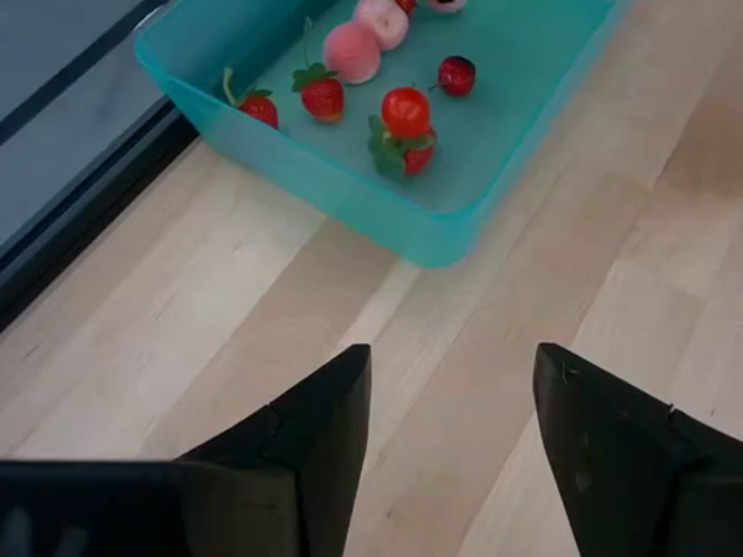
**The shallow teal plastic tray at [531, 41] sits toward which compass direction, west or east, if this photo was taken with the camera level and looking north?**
east

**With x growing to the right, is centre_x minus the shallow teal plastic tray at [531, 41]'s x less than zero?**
yes

